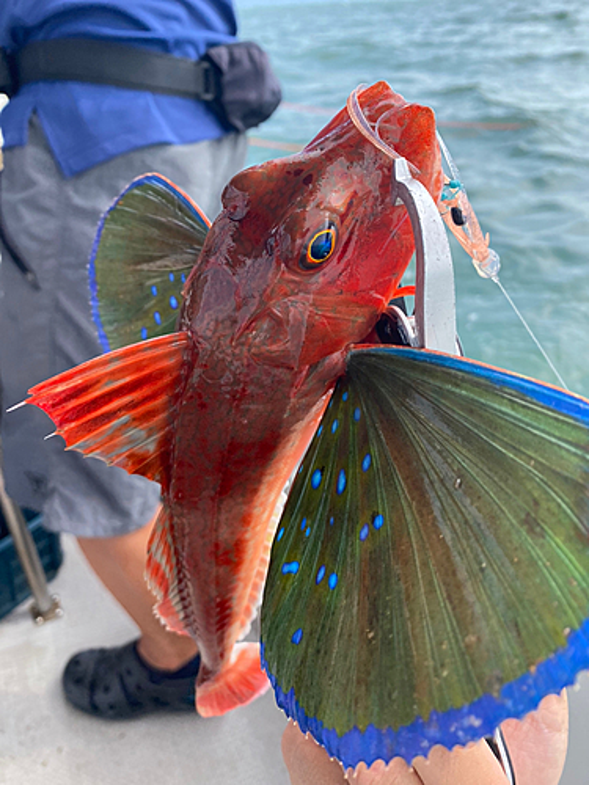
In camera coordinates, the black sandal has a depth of 185 cm.
